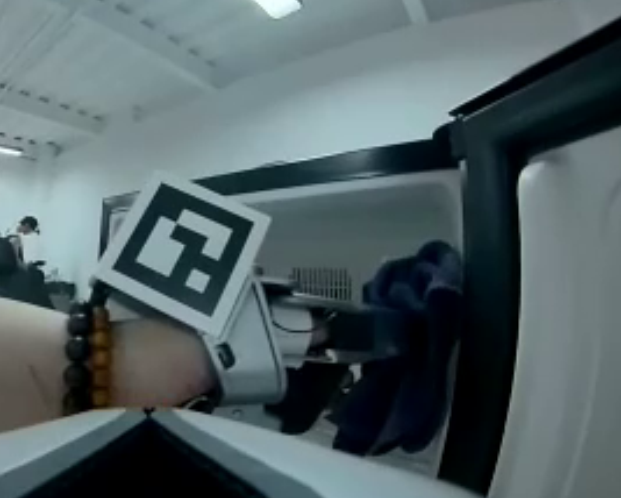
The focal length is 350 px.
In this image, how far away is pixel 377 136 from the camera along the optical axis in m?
2.358

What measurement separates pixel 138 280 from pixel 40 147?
183.72 inches

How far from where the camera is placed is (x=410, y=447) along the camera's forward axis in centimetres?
21.9

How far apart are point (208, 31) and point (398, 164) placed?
2709mm

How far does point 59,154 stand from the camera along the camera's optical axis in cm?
346.4

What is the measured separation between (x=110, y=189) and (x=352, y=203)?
3720 millimetres

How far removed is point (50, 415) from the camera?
0.425 feet

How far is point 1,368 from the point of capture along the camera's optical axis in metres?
0.117

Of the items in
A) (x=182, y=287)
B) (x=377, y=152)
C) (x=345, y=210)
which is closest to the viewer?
(x=182, y=287)

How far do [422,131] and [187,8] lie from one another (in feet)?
5.681

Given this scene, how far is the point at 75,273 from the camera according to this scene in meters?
3.284

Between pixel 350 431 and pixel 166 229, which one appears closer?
pixel 166 229

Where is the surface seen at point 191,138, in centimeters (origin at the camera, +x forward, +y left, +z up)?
(297.5, 100.8, 101.1)

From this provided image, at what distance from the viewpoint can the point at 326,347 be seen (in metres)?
0.189

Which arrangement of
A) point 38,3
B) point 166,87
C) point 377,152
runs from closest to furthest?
point 377,152, point 38,3, point 166,87

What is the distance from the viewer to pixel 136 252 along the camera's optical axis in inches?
5.60

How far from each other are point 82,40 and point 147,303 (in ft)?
9.761

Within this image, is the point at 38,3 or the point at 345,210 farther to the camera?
the point at 38,3

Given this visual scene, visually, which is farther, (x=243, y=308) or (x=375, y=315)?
(x=375, y=315)

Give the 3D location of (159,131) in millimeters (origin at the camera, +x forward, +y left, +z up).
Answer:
(3141, 1410, 1184)

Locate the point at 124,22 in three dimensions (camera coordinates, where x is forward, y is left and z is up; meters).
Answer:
(1.957, 1.156, 1.633)

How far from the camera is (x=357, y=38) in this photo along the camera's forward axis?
257.1cm

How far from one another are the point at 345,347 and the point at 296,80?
279.9 cm
